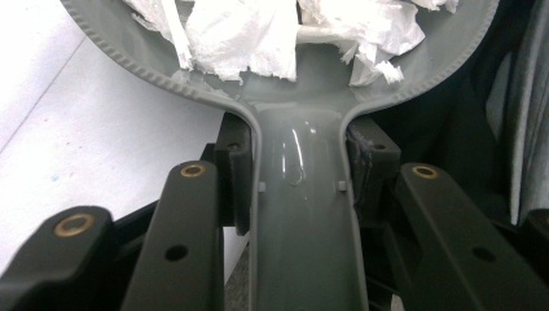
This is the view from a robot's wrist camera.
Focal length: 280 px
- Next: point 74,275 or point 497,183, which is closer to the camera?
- Point 74,275
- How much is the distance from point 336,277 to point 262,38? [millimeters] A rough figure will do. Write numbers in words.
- Eighty-eight millimetres
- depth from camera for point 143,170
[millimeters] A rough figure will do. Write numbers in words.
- One hundred sixteen millimetres
